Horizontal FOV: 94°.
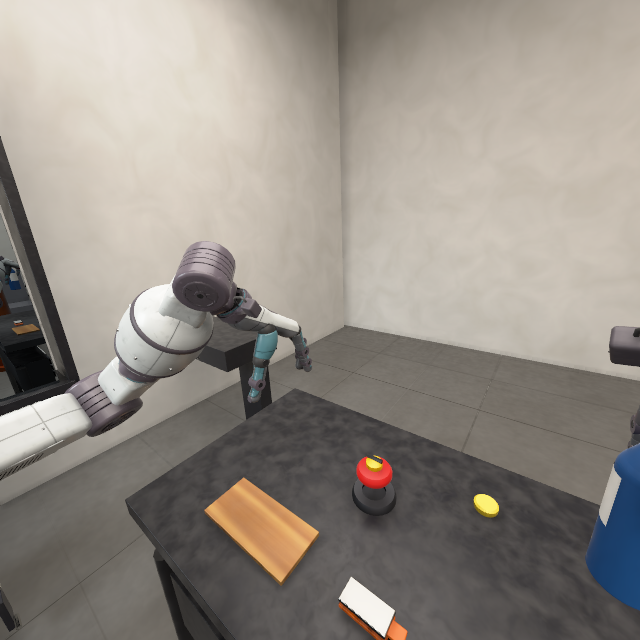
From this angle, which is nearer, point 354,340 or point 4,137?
point 4,137

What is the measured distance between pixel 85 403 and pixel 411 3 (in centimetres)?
442.4

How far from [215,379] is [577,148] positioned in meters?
3.872

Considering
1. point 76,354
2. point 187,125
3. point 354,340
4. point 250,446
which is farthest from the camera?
point 354,340

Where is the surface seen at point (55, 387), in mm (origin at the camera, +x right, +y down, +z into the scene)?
(-1221, 312, 1360)

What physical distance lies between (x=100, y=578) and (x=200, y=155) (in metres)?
2.734

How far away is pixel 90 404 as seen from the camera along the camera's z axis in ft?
1.977

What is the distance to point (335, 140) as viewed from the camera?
146.77 inches

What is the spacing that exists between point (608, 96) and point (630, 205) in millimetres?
898

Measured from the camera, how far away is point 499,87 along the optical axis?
278.5 cm

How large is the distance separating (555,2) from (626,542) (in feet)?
12.838

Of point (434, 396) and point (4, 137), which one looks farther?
point (434, 396)

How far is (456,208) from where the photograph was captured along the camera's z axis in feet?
10.736

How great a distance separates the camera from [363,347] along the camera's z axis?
377.2cm

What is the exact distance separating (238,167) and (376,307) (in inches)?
98.31

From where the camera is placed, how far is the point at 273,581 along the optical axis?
57.2cm

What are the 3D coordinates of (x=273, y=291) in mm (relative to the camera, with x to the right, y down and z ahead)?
(-516, -316, 3268)

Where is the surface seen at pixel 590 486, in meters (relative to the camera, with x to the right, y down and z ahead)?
(1.563, 0.962, 1.703)

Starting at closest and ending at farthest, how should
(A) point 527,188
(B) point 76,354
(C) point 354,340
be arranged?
1. (B) point 76,354
2. (A) point 527,188
3. (C) point 354,340

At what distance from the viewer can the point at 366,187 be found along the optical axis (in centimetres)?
383.7

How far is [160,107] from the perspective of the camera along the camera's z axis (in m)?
2.114

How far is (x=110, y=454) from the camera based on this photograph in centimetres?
212.9

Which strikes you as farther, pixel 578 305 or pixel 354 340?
pixel 354 340
